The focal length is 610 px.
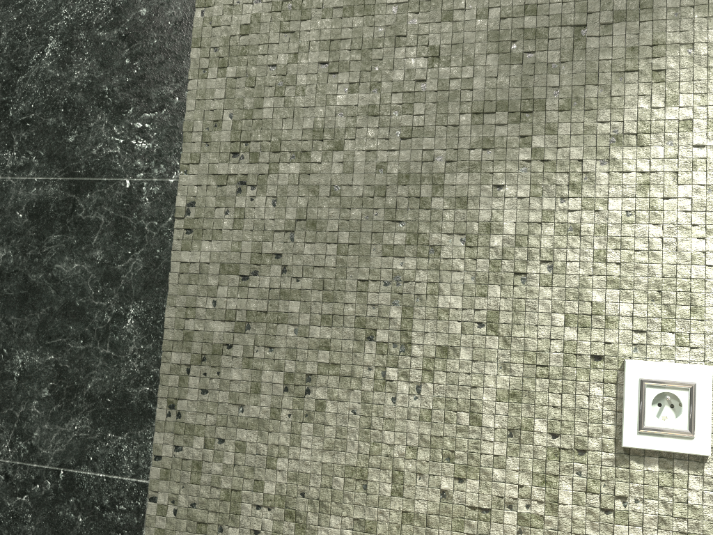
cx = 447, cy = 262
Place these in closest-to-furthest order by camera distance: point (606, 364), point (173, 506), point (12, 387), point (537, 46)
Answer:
point (606, 364) < point (537, 46) < point (173, 506) < point (12, 387)

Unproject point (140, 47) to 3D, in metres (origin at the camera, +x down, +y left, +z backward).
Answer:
(-0.42, 0.60, -1.19)

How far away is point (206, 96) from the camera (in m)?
1.14

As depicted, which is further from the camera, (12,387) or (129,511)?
(12,387)

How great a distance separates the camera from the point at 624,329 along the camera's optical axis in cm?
93

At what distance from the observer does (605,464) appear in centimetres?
91

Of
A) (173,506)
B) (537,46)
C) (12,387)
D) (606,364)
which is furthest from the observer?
(12,387)

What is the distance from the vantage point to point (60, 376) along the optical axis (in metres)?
1.15

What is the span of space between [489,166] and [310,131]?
333 millimetres

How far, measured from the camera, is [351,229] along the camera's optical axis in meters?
1.05

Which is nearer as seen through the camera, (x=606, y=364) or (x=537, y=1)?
(x=606, y=364)

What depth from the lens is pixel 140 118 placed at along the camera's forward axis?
1.17 m

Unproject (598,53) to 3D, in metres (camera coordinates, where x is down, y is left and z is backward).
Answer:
(-0.34, -0.24, -0.98)

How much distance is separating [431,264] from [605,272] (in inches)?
11.0

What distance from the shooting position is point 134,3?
1205mm

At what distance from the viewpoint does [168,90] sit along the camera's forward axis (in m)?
1.17

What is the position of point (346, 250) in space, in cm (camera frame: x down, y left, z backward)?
(-2, 17, -104)

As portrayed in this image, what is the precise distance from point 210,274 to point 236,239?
8 centimetres

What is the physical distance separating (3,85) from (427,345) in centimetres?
105

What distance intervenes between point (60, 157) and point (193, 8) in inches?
15.6

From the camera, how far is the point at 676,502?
0.89 metres

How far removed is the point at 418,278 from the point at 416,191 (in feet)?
0.49

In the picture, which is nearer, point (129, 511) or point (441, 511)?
point (441, 511)
